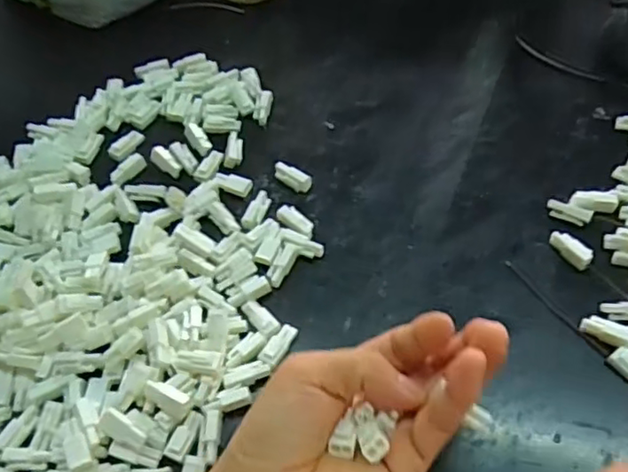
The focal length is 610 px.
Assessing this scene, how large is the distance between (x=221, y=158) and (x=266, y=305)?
0.375 feet

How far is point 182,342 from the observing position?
1.081 feet

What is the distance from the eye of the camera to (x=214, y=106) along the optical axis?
0.44 metres

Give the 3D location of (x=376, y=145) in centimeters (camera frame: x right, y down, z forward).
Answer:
(4.2, -6.2, 41.6)

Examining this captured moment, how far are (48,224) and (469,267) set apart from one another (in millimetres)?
258

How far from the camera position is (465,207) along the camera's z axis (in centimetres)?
37.9

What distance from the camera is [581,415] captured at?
0.30m

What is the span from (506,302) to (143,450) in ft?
0.68

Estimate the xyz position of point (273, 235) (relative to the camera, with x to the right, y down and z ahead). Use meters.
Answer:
(-0.024, 0.000, 0.368)

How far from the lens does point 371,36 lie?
0.48m

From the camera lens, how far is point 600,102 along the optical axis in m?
0.42

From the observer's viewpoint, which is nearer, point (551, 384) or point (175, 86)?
point (551, 384)

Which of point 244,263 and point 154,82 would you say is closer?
point 244,263

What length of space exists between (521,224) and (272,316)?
15.9 centimetres

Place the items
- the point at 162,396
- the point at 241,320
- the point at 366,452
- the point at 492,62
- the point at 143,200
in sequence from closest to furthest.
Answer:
the point at 366,452
the point at 162,396
the point at 241,320
the point at 143,200
the point at 492,62

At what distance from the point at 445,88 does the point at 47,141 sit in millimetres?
283

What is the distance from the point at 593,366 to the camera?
316 millimetres

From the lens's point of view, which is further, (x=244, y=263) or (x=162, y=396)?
(x=244, y=263)

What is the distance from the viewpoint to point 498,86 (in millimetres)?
436

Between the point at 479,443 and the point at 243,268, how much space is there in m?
0.16

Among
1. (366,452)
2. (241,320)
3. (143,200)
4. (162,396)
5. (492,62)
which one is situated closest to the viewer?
(366,452)

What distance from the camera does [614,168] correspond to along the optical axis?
38.2 centimetres

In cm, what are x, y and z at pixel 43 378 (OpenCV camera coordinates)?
(-14.4, 7.6, 32.7)
